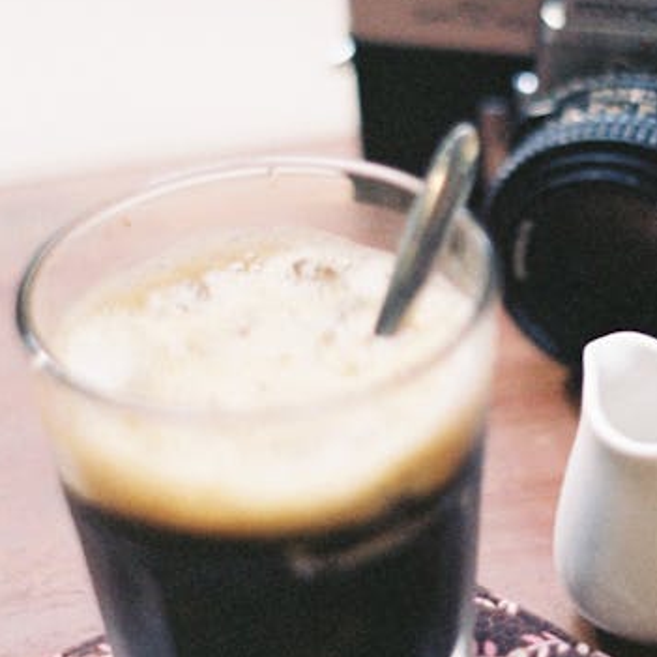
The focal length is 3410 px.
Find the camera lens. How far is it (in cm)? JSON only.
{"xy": [641, 218], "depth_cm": 74.8}
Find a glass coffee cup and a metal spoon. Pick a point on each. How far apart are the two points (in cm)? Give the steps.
Glass coffee cup: at (272, 463), depth ≈ 57.0 cm
Metal spoon: at (431, 221), depth ≈ 59.9 cm
Difference in the image plane ≈ 4.7 cm
Depth difference = 59.9 - 57.0 = 2.9 cm
Distance = √(difference in the image plane² + depth difference²) = √(4.7² + 2.9²) = 5.5 cm
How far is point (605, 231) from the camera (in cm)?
75.2
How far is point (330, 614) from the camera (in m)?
0.590
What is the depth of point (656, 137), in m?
0.745
